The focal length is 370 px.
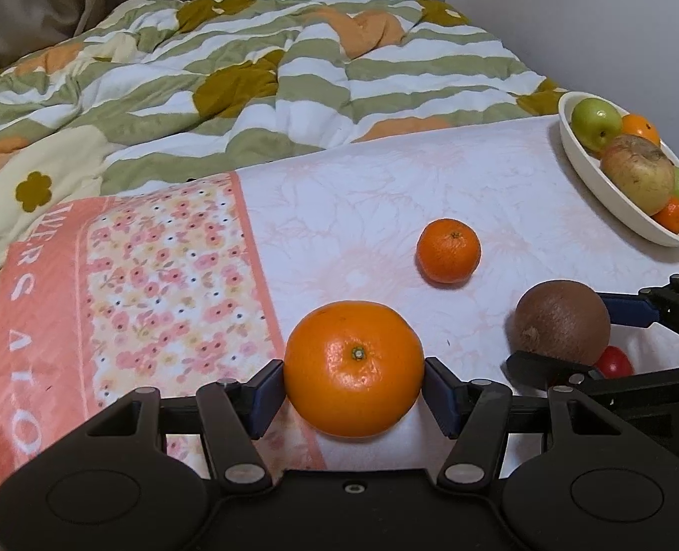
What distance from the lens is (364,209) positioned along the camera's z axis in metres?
0.231

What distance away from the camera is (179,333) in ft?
0.595

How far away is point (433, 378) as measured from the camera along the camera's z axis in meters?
0.130

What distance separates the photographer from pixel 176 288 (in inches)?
7.62

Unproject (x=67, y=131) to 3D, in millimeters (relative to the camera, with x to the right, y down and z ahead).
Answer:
(-445, -235, 454)

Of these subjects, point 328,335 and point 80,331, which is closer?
point 328,335

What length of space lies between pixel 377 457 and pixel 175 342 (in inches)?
4.55

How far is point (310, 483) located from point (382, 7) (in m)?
1.045

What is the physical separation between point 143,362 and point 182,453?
52 millimetres

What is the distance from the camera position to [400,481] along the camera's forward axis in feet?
0.198

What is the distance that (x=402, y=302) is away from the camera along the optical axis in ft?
0.659

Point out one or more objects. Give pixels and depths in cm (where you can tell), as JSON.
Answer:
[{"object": "flowery pink band", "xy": [167, 284]}, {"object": "big orange", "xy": [354, 368], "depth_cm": 13.0}, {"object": "rumpled blanket", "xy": [256, 75], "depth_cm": 55.7}]

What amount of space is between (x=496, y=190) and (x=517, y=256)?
0.057m

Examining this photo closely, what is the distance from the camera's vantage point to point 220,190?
0.755 ft

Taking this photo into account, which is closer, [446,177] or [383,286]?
[383,286]

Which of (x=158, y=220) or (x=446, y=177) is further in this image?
(x=446, y=177)

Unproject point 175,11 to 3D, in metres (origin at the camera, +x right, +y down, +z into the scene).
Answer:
(-0.440, -0.696, 0.731)

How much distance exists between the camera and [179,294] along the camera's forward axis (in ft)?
0.630
